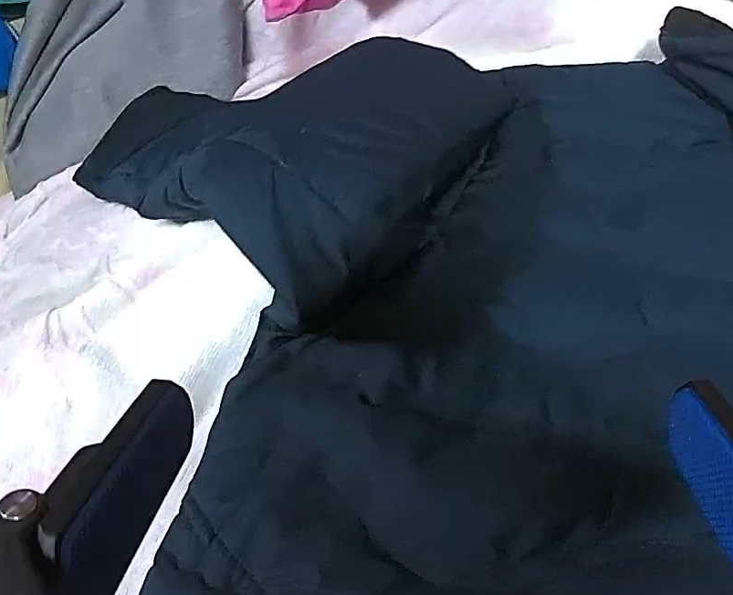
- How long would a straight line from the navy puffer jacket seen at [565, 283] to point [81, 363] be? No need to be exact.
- 0.25 metres
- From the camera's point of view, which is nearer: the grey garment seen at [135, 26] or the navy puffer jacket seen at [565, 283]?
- the navy puffer jacket
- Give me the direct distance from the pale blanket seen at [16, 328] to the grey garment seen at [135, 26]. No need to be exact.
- 0.31 metres
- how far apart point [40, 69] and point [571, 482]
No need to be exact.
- 0.57 metres
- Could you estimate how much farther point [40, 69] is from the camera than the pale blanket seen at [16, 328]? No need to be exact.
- 0.14 metres
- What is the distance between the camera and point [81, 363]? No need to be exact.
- 0.28 metres
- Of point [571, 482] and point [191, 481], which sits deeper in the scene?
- point [191, 481]
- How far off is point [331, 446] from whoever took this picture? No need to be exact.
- 0.20 metres
